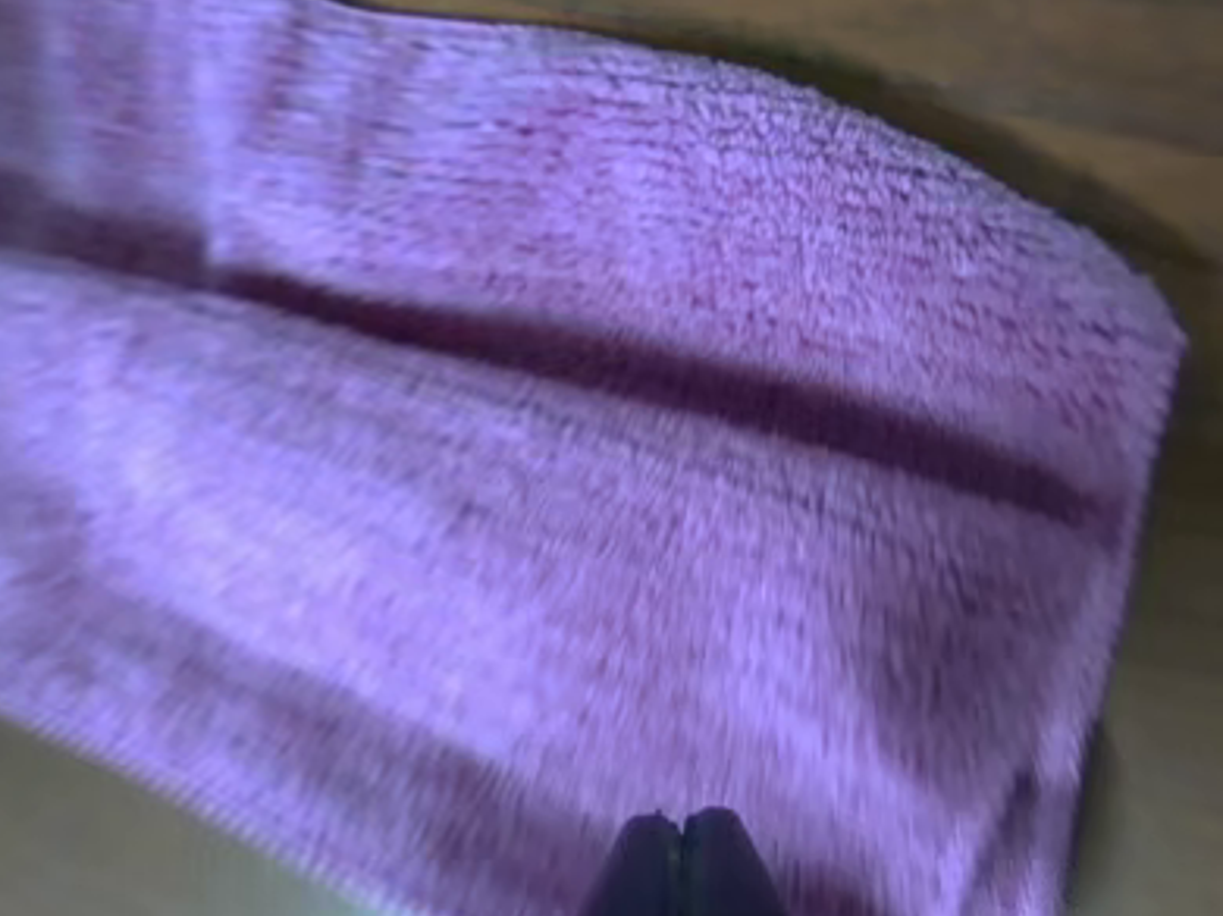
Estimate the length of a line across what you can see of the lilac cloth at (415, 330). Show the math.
Physical size: about 13.8 cm
Edge pixels: (302, 866), (480, 25)
Apparent size = sqrt((480 - 302)^2 + (866 - 25)^2) = 860 px
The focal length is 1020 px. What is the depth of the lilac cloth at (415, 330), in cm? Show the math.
Depth = focal length * physical size / apparent size = 1020 * 13.8 / 860 = 16.4 cm
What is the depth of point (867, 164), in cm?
13.8
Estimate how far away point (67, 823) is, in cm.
20.7
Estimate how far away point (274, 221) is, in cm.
17.5
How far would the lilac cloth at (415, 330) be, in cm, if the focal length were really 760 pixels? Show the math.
Depth = focal length * physical size / apparent size = 760 * 13.8 / 860 = 12.2 cm
